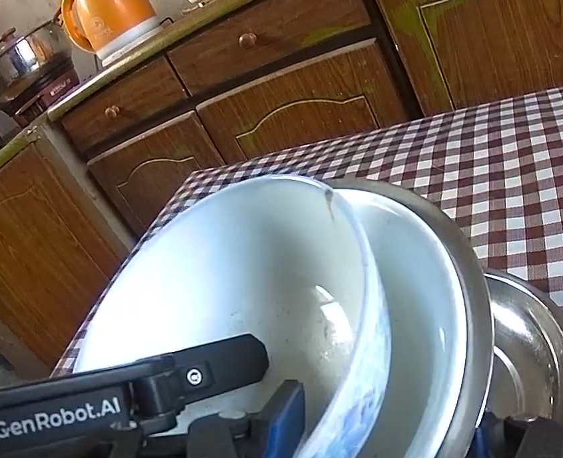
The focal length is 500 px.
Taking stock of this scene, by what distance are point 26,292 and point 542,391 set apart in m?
1.214

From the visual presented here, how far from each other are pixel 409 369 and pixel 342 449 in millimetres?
30

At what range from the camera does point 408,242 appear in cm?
13.7

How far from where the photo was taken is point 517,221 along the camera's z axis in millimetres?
370

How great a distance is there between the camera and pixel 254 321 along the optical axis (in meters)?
0.178

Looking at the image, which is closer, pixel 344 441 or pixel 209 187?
pixel 344 441

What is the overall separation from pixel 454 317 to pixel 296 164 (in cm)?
57.3

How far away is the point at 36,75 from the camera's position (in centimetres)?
115.9

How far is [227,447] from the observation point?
0.080 metres

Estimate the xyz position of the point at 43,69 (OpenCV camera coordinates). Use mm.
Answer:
(-644, -425, 1166)

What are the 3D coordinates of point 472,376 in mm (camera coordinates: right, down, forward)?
(42, 33, 103)

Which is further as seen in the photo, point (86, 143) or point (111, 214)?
point (111, 214)

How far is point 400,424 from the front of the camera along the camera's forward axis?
111 mm

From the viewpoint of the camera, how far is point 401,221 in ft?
0.465

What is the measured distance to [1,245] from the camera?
42.61 inches

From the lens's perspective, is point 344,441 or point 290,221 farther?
point 290,221

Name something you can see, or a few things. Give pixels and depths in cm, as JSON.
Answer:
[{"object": "smaller steel bowl", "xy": [532, 349], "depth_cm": 25.0}]

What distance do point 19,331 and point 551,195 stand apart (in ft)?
4.140
